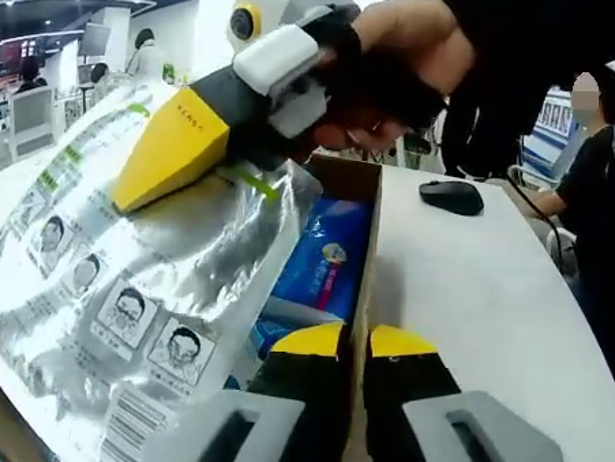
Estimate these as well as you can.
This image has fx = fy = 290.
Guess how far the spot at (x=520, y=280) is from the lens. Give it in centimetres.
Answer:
~23 centimetres
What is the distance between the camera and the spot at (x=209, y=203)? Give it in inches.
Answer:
~4 inches
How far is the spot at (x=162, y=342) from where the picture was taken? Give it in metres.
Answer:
~0.08 metres
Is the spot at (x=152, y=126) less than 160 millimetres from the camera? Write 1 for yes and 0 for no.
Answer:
1
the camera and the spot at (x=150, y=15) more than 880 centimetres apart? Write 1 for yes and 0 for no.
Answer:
0
